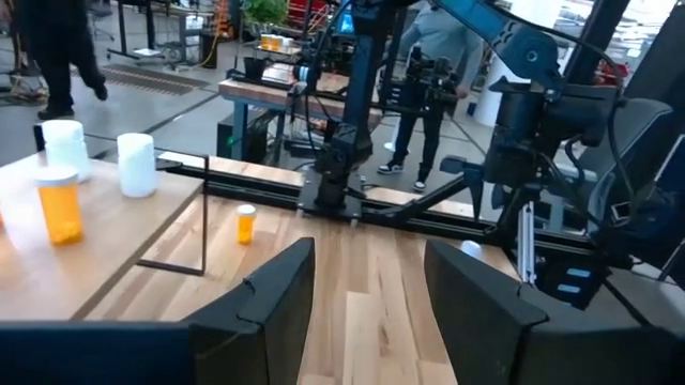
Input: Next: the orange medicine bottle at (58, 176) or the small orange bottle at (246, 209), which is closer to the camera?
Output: the orange medicine bottle
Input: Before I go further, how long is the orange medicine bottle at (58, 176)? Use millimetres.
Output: 65 millimetres
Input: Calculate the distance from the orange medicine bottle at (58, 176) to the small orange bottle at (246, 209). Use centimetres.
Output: 29.8 centimetres
